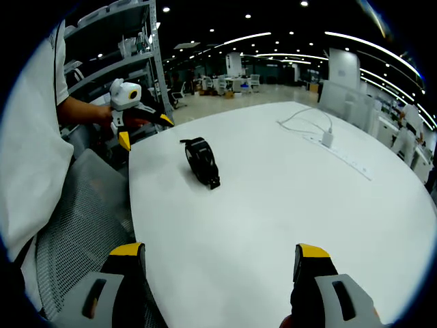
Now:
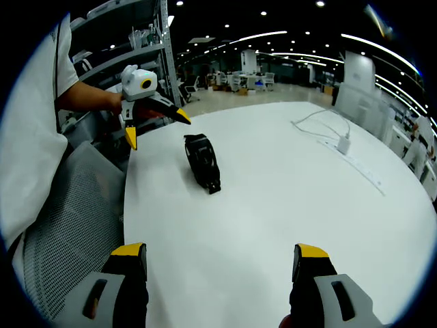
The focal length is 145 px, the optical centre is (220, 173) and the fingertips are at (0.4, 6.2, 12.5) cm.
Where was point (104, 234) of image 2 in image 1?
[112, 236]
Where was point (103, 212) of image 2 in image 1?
[110, 215]
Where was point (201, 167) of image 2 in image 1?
[202, 165]
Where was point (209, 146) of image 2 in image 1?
[208, 147]
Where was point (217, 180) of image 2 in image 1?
[217, 177]
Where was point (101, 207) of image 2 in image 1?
[108, 210]
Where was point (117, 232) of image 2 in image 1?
[125, 234]
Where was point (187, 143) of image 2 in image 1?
[188, 146]
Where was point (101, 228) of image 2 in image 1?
[109, 230]
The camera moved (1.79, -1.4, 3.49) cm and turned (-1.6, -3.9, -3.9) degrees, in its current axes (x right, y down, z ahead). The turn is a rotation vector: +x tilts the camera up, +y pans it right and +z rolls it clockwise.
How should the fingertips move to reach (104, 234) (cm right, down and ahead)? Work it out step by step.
Match in image 1: (112, 236)
Lens distortion: too large to triangulate
Estimated depth ~ 18.4 cm
Right of the camera ~ -21.3 cm
Down from the camera ~ 11.1 cm
From the fingertips = (right, down, depth) - fingertips = (-21.3, 11.1, 18.4) - (0.4, 6.2, 12.5) = (-21.7, 4.9, 5.9) cm
Between the fingers? no
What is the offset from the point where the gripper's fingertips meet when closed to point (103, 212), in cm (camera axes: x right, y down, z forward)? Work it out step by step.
Match in image 1: (110, 215)
Lens distortion: too large to triangulate
Estimated depth ~ 21.5 cm
Right of the camera ~ -23.8 cm
Down from the camera ~ 8.0 cm
From the fingertips = (right, down, depth) - fingertips = (-23.8, 8.0, 21.5) - (0.4, 6.2, 12.5) = (-24.2, 1.8, 9.0) cm
Between the fingers? no
